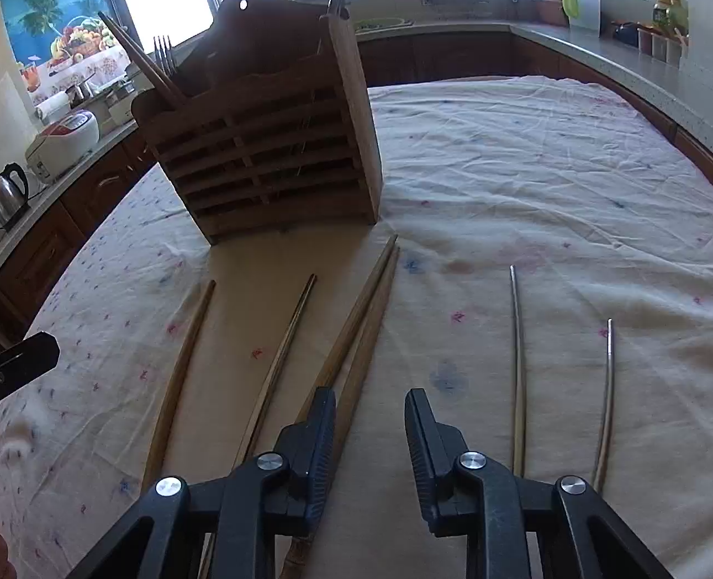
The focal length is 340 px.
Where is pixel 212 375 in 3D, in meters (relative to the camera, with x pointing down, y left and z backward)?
(0.046, 0.078, -0.168)

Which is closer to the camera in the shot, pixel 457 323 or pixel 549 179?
pixel 457 323

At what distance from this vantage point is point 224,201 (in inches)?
8.95

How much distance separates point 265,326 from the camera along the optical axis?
0.602ft

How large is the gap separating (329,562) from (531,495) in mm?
80

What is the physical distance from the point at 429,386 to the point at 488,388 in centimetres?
2.6

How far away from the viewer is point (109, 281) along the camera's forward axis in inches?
10.71

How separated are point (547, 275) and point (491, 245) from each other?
0.125 ft

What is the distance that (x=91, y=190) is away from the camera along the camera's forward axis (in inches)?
34.88

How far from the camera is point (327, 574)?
0.302ft

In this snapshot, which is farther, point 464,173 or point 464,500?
point 464,173

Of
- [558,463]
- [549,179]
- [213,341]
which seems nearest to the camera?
[558,463]

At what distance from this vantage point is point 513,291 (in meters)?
0.16

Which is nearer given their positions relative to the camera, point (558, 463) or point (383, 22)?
point (558, 463)

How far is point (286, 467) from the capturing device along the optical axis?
0.07m

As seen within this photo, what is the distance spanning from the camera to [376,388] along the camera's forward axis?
143mm

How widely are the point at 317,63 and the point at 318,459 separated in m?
0.18

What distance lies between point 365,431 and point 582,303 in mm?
124

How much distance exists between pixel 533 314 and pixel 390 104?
35.4 centimetres

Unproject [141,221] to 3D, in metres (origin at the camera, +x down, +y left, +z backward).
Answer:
(-0.087, 0.262, -0.349)

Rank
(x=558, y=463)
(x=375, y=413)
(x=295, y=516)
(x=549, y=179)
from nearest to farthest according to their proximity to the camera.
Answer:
(x=295, y=516) < (x=558, y=463) < (x=375, y=413) < (x=549, y=179)

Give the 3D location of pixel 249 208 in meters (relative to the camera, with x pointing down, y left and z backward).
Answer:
(-0.058, 0.077, -0.231)

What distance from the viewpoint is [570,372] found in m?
0.12
